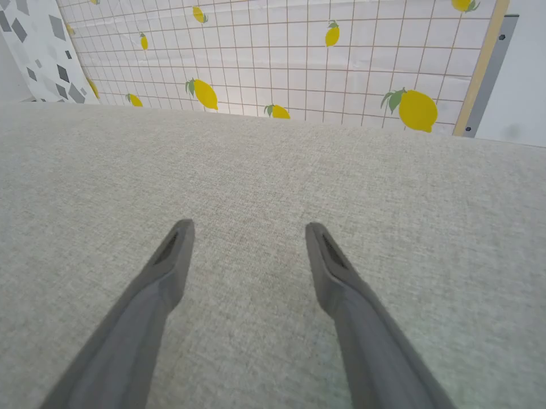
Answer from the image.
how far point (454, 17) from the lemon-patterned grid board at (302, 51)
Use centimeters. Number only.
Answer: 27.8
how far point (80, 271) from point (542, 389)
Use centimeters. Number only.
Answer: 16.6
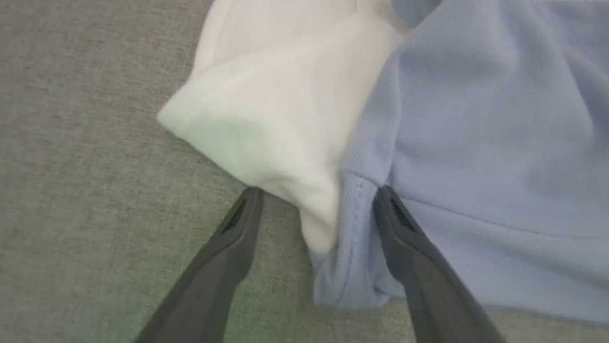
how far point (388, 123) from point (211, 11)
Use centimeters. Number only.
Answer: 8.5
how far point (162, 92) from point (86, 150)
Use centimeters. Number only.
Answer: 3.4
